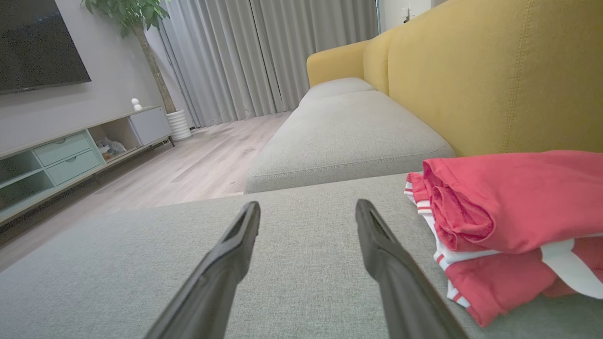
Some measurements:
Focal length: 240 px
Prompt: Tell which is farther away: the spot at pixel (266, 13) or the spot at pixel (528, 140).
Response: the spot at pixel (266, 13)

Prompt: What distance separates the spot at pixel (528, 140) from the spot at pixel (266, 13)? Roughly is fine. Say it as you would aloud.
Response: three hundred fifty-eight centimetres

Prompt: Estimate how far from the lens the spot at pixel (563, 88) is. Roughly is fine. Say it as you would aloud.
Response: forty-one centimetres

